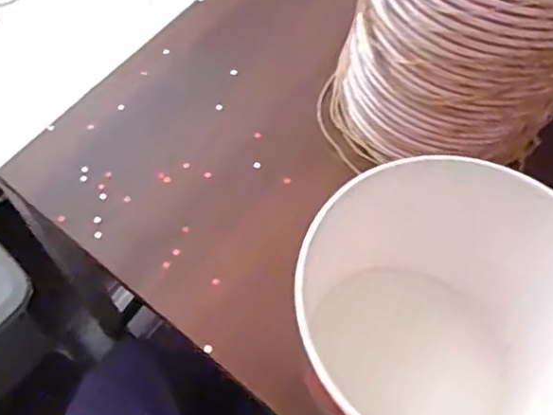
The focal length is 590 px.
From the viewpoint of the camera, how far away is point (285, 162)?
49.1 centimetres

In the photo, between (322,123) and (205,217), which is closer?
(205,217)

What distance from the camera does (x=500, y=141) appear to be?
0.46 meters

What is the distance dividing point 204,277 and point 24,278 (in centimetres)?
53.3

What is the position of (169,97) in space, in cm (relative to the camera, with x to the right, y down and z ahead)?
(-9.9, -10.0, 51.8)

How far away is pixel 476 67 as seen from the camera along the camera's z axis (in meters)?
0.38

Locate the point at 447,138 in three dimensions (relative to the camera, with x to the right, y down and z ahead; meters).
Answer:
(0.122, -0.051, 0.445)

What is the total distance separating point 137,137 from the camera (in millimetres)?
493

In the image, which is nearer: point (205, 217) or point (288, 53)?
point (205, 217)

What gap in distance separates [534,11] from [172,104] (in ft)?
0.96

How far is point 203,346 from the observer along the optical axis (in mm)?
412

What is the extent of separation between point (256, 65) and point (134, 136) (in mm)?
132

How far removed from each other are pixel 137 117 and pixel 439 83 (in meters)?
0.25

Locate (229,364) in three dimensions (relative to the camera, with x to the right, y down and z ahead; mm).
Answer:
(-35, 110, 413)

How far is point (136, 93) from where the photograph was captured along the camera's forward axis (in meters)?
0.52

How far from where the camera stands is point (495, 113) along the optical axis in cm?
42.2

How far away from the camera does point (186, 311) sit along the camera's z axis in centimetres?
42.1

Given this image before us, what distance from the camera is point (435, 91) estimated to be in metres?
0.41

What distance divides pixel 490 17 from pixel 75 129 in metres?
0.33

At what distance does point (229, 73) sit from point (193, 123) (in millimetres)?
64
